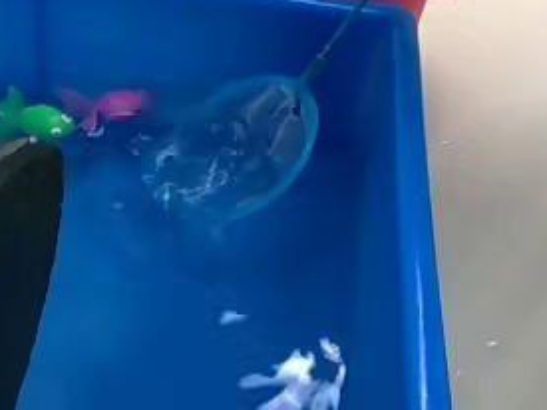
The spot at pixel (207,82) closer than 700 mm to the lens?
Yes
Find which of the spot at pixel (267,397) and the spot at pixel (80,114) lies farther from the camera.
That's the spot at pixel (80,114).
Quick one: depth of the spot at pixel (502,106)?
Estimated at 409 mm.
Give the depth of the spot at pixel (158,295) relative to the camera.
Roughly 277 mm from the viewpoint.
